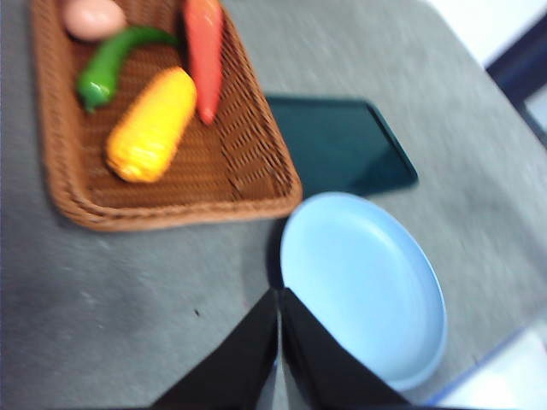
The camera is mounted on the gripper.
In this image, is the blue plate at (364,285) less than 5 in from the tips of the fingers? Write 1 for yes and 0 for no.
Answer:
0
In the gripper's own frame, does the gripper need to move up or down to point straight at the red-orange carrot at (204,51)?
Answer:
up
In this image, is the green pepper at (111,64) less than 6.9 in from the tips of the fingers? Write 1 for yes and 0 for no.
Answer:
0
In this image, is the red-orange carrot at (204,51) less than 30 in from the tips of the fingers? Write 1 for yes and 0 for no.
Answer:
1
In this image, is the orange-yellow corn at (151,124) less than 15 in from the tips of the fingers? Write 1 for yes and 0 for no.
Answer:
1
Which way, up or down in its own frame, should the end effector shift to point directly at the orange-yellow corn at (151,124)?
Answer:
up
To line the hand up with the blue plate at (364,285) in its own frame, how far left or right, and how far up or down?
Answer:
3.5 in to the right; 6.1 in down
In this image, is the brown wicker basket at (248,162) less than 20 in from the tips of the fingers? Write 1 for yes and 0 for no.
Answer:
1
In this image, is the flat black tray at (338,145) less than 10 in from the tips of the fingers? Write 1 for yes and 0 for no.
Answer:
0
